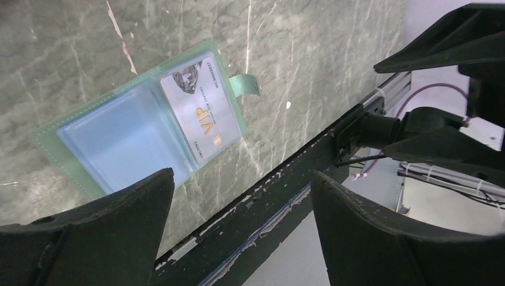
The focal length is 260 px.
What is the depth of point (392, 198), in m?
0.783
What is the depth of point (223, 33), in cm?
24.8
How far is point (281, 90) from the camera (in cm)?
32.3
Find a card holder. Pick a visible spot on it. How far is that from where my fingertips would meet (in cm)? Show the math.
Where the fingertips would meet: at (241, 174), depth ≈ 14.9 cm
Card holder: at (119, 140), depth ≈ 19.3 cm
Forward = object depth - fingertip depth = 19.3 - 14.9 = 4.4 cm
Right of the fingertips ≈ -9.4 cm
Down from the fingertips ≈ -2.1 cm
Total distance = √(forward² + right² + down²) = √(4.4² + (-9.4)² + (-2.1)²) = 10.6 cm
